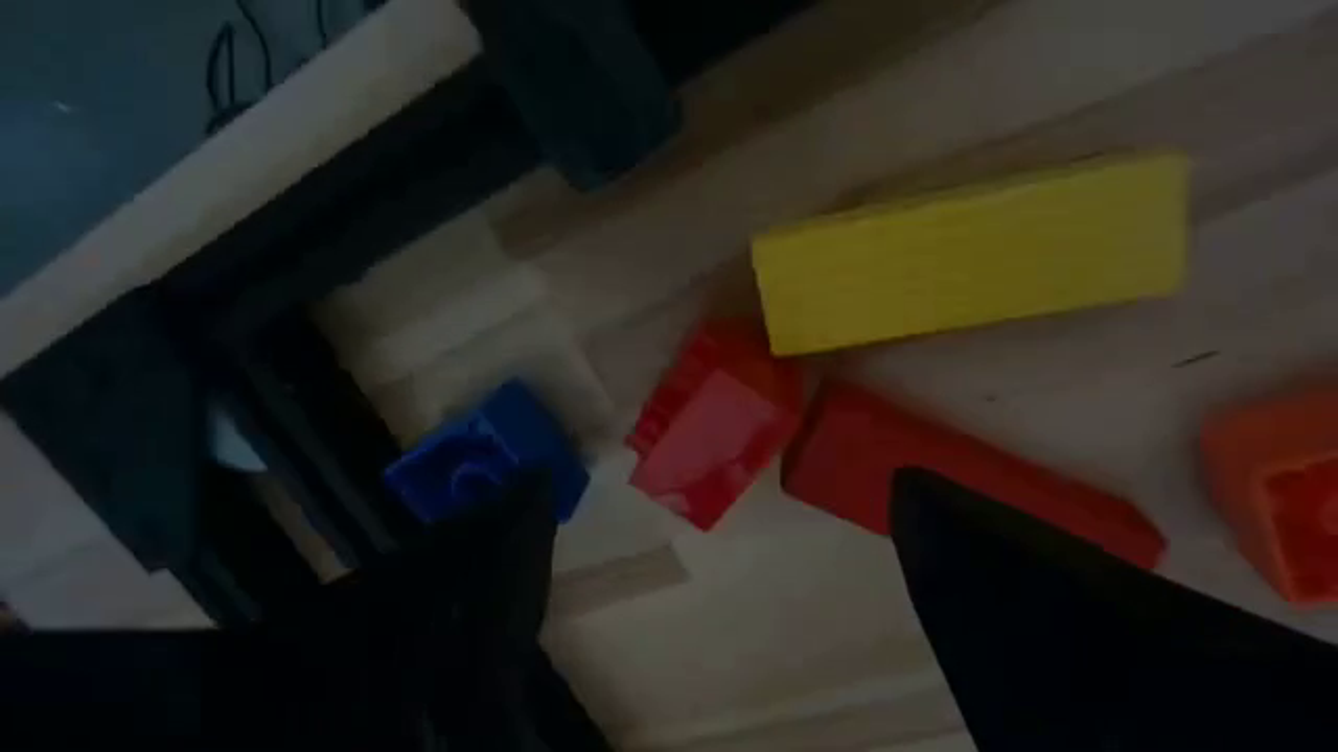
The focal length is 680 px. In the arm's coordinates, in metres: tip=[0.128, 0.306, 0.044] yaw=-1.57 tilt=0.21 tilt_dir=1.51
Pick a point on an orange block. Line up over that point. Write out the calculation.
Orange block: at (1278, 464)
Where the gripper would land: (751, 441)
Error right in the image ≈ 0.092 m
Error up in the image ≈ 0.002 m
Image right, in the arm's axes = (cos(yaw), sin(yaw)) = (cos(-1.57), sin(-1.57)) = (0.001, -1.000)
Image up, in the arm's axes = (-sin(yaw), cos(yaw)) = (1.000, 0.001)
Move = error right × image right + error up × image up = 0.092 × (0.001, -1.000) + 0.002 × (1.000, 0.001) = (0.002, -0.092) m
Target = tip + move = (0.128, 0.306) + (0.002, -0.092) = (0.130, 0.214) m
Length of the move = √(0.002² + (-0.092)²) = 0.092 m
Already lined up (within 0.02 m)? 0.092 ≥ 0.02, so no
